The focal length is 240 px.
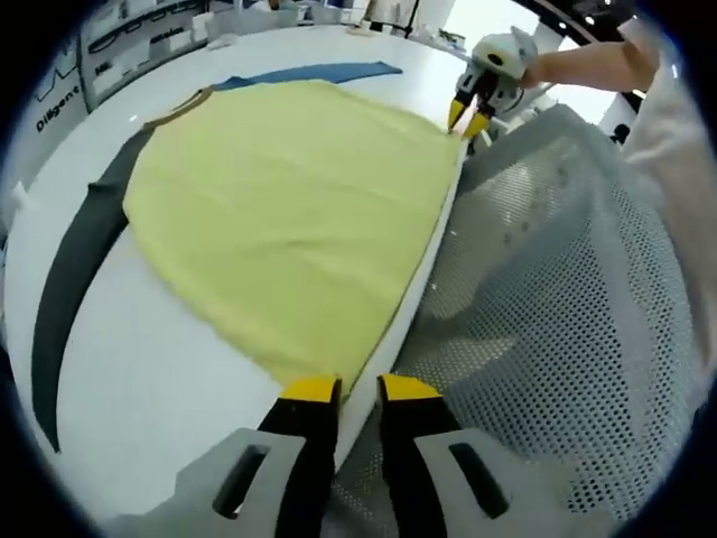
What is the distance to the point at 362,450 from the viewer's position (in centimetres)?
11.5

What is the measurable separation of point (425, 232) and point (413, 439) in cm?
16.8

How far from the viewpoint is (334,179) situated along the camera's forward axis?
203 millimetres

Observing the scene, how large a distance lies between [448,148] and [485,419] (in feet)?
1.011

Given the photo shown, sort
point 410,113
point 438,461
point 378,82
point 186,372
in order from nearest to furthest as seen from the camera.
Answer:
point 438,461, point 186,372, point 410,113, point 378,82

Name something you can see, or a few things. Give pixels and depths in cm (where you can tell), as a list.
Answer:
- white table (147, 392)
- yellow garment (292, 202): 18.2 cm
- dark template band (68, 270)

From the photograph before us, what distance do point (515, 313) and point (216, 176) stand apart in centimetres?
25.9

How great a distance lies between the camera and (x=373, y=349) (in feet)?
0.479

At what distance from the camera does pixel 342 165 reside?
21.5 centimetres

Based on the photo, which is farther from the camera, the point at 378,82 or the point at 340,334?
the point at 378,82

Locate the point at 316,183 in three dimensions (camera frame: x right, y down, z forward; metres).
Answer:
(-0.041, -0.075, 0.197)

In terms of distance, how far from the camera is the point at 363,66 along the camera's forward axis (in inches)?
16.23

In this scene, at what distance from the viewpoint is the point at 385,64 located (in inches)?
18.20

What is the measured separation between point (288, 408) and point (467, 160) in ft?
1.111

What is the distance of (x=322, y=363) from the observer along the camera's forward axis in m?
0.135

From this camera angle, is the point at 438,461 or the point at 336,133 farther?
the point at 336,133

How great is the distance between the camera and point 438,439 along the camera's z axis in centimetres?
5.6

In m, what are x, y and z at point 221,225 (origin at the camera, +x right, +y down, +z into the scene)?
(-0.110, -0.033, 0.159)
